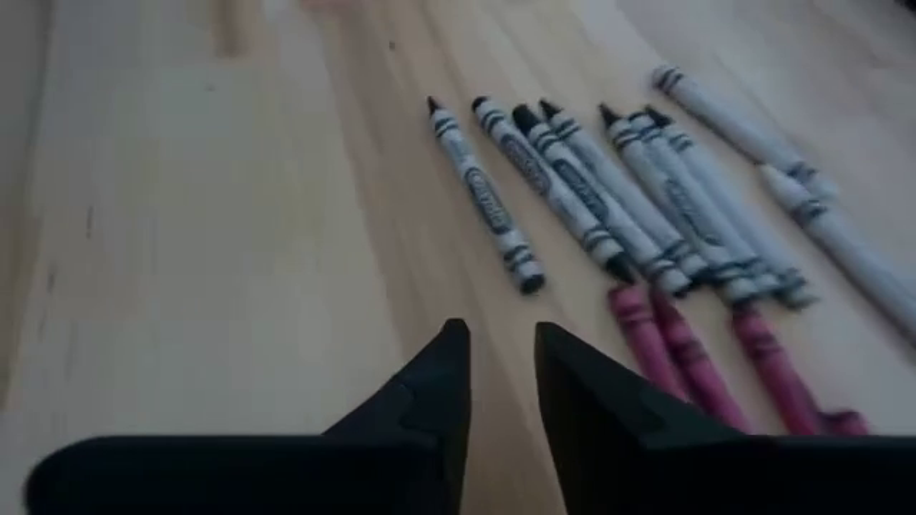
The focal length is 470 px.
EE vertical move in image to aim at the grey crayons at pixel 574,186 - Up
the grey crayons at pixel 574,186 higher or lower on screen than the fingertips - Higher
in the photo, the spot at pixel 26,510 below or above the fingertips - Below
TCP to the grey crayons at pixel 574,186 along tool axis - 0.06 meters
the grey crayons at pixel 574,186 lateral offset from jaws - Right 0.03 meters
